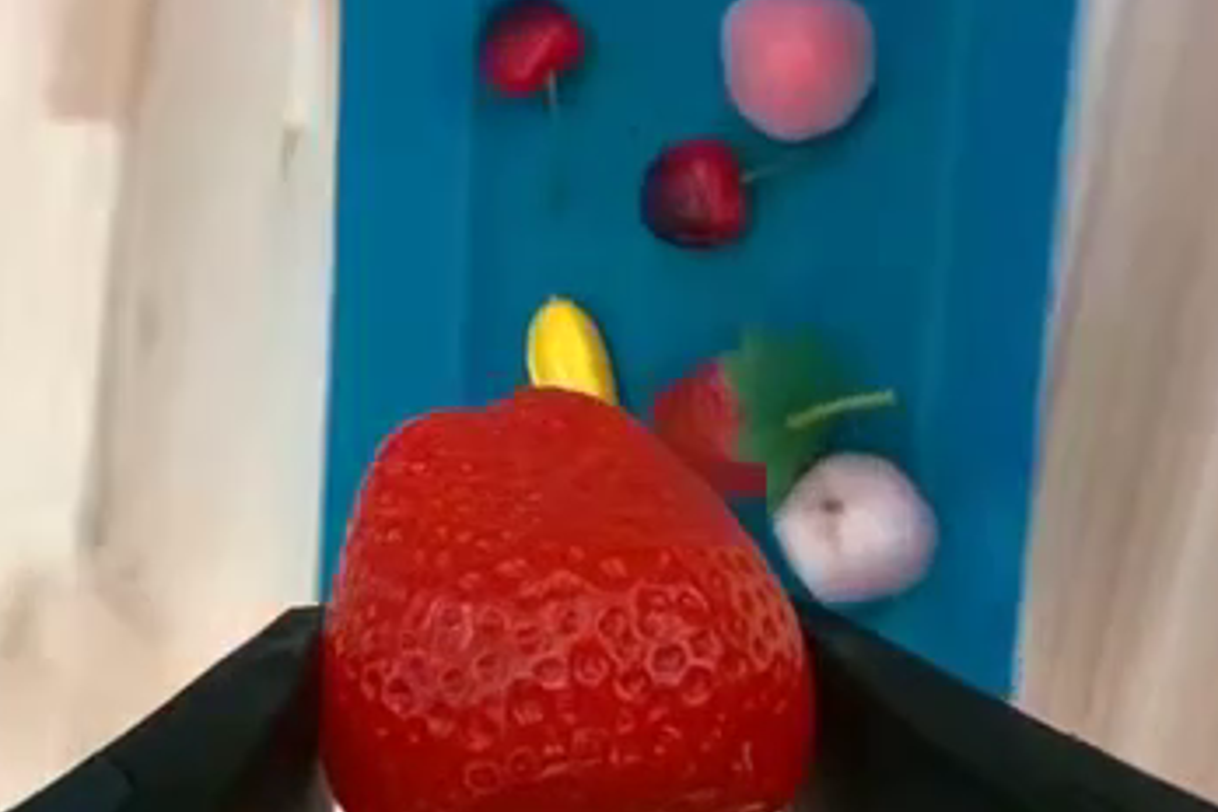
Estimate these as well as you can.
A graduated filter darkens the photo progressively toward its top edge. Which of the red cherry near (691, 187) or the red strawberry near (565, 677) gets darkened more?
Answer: the red cherry
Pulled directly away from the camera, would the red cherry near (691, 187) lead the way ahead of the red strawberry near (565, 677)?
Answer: yes
